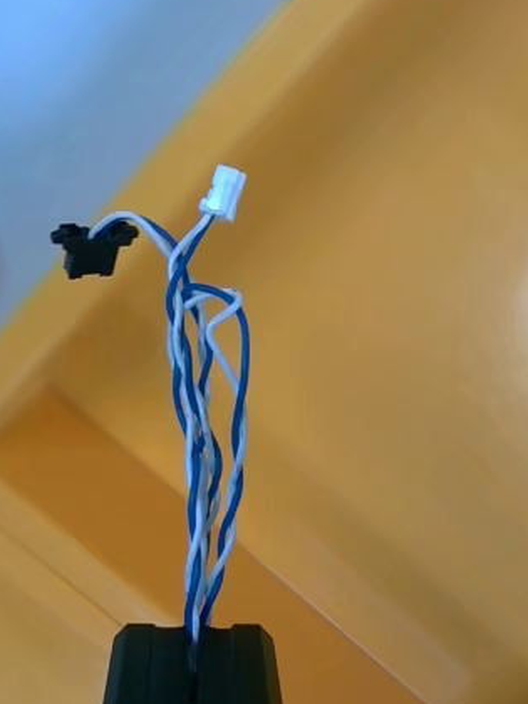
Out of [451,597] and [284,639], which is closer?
[284,639]

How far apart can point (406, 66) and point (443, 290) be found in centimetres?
8.4

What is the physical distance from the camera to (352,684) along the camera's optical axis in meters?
0.293

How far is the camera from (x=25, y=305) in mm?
200

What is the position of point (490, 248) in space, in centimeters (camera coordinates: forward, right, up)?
(25.7, 8.4, 3.9)

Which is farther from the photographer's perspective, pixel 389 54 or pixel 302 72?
pixel 389 54

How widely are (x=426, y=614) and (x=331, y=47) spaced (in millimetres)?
247

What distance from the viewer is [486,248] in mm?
257

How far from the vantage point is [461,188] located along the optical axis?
24.9 centimetres

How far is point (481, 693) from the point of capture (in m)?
0.326

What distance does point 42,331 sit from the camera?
20.2 centimetres

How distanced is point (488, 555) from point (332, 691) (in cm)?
8.8

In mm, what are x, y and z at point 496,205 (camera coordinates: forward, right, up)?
(252, 85, 54)

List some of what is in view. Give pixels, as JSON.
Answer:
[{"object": "black connector", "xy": [86, 250]}, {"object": "white connector", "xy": [225, 191]}]

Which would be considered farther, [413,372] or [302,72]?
[413,372]

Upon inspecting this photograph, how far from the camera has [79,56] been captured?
0.769 ft

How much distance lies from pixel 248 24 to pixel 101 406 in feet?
0.529

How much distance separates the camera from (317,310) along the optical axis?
26.4 cm
